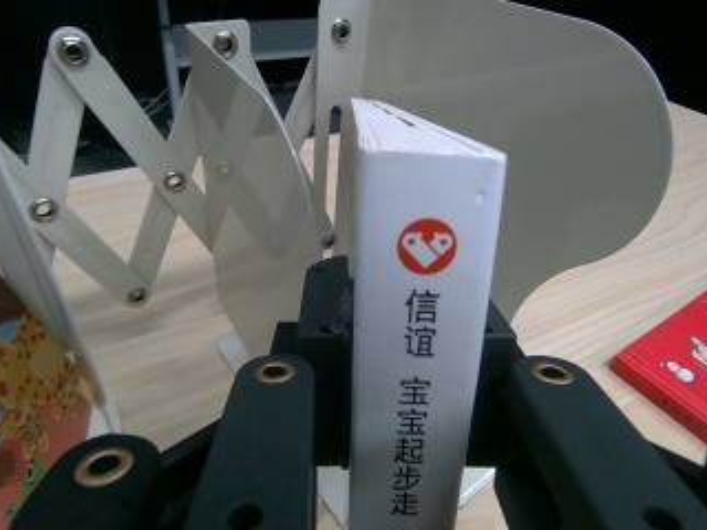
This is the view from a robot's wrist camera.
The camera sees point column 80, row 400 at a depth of 8.0 inches.
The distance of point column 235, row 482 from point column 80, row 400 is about 7.4 inches.
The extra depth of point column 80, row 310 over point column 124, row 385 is 1.4 inches.
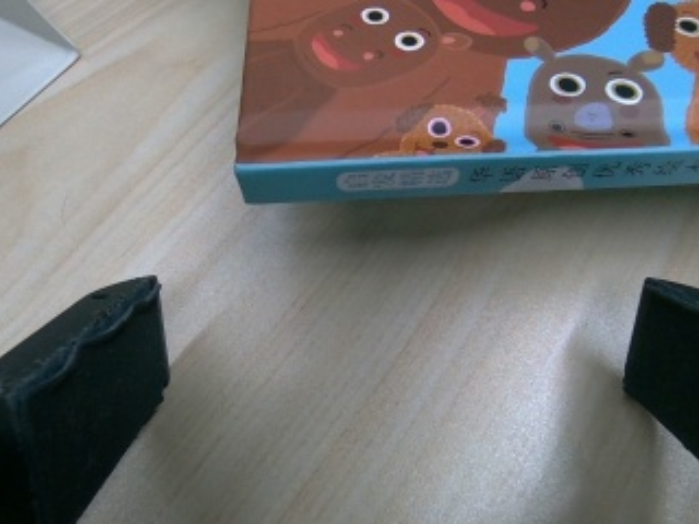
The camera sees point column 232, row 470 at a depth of 3.5 inches.
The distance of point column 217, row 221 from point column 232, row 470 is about 2.2 inches.
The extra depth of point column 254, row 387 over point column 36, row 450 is 1.7 inches.
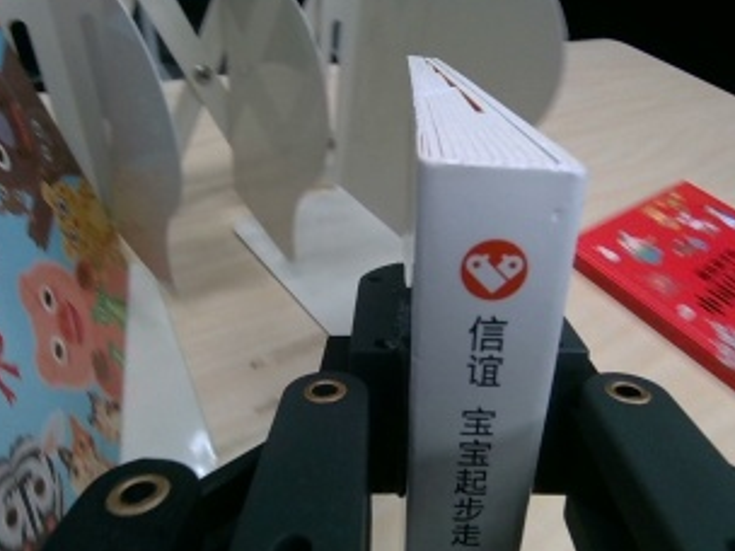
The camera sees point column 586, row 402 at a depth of 2.8 inches.
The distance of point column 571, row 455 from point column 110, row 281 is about 9.3 inches.
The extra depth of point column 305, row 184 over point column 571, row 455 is 6.6 inches.
